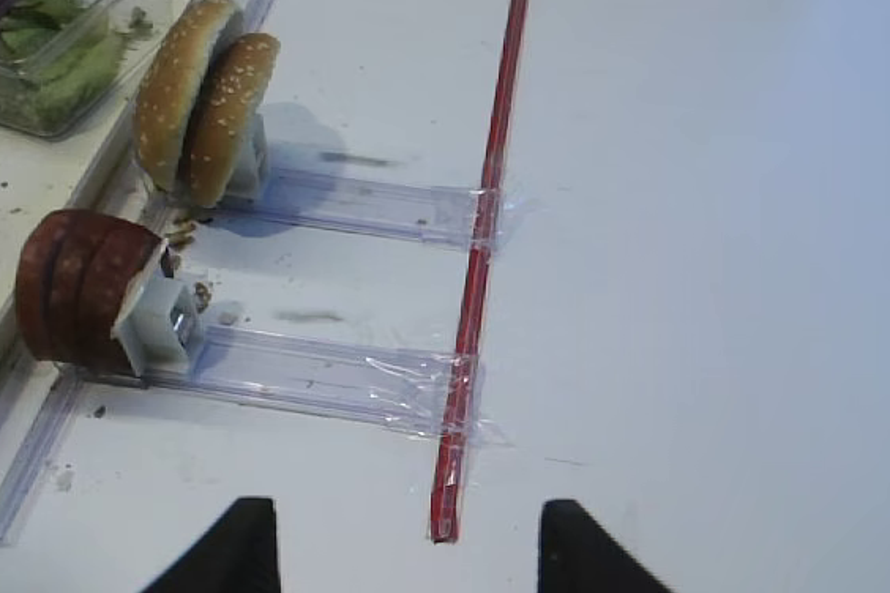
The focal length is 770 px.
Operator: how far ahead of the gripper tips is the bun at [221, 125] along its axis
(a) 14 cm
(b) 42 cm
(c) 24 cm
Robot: c
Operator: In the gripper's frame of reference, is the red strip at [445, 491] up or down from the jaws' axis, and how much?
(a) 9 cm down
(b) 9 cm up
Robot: a
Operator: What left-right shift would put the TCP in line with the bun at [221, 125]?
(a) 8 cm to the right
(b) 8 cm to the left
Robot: b
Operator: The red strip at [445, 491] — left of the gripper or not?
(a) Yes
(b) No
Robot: b
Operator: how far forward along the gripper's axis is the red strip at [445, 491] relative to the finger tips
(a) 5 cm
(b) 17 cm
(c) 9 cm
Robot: b
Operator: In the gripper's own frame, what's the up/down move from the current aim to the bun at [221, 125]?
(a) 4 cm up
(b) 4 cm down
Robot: a
